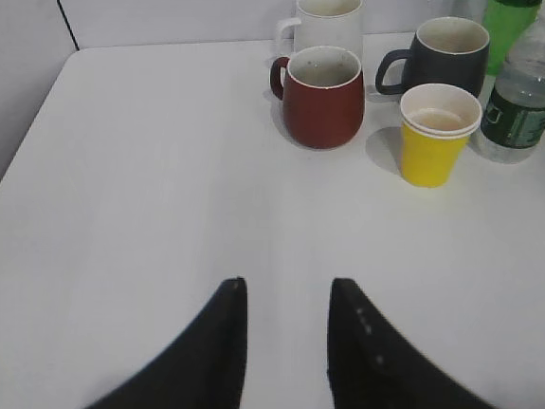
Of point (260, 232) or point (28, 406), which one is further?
point (260, 232)

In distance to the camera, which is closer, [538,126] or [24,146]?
[538,126]

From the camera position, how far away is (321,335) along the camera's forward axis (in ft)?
1.20

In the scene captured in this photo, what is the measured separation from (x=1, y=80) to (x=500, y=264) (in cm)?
56.4

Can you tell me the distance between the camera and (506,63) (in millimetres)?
427

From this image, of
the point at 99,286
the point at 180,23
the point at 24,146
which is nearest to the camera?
the point at 99,286

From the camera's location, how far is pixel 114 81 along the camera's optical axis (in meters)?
0.61

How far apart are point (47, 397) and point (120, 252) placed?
0.418 ft

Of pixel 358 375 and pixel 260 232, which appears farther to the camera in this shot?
pixel 260 232

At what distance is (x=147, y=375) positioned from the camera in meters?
0.08

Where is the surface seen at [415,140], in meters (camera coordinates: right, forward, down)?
(0.130, 0.421, -0.058)

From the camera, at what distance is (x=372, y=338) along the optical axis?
88 mm

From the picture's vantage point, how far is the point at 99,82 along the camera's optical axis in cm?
60.9

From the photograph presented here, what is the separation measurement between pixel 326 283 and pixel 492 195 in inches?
7.47

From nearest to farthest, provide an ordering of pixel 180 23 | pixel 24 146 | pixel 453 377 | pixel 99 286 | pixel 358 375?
pixel 358 375 < pixel 453 377 < pixel 99 286 < pixel 24 146 < pixel 180 23

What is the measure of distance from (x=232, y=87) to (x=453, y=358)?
40.0 cm

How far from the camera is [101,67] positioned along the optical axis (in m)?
0.63

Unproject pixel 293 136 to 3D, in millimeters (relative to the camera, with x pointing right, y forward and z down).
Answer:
(23, 508, -75)

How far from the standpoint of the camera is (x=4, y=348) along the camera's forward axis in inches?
14.60

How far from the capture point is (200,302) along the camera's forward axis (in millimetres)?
389

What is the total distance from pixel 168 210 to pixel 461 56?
0.33 meters

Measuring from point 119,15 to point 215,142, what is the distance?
262 mm

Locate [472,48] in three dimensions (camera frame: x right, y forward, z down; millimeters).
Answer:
(215, 498, -167)
